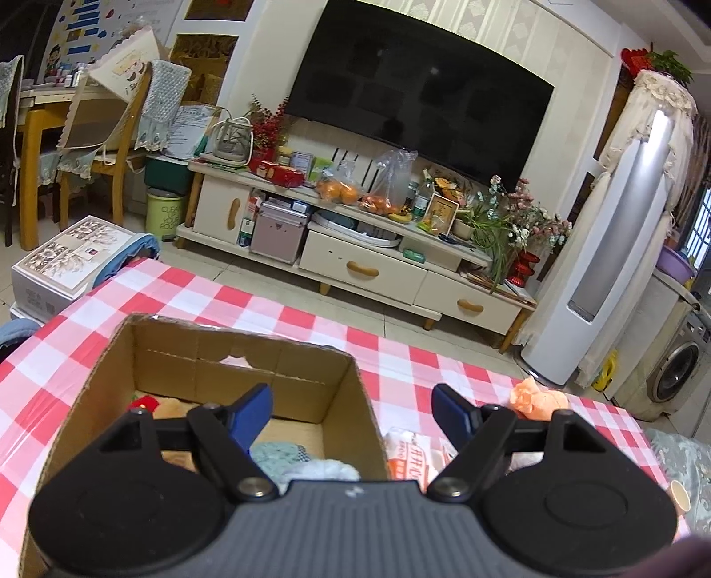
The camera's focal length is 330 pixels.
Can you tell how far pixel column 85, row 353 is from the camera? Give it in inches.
10.6 in
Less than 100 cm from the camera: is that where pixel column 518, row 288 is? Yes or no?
no
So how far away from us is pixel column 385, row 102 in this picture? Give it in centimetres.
120.9 cm
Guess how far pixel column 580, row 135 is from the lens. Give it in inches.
47.6 in
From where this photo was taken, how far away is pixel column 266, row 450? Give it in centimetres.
22.6 cm
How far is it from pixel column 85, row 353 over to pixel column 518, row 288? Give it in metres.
1.628 m
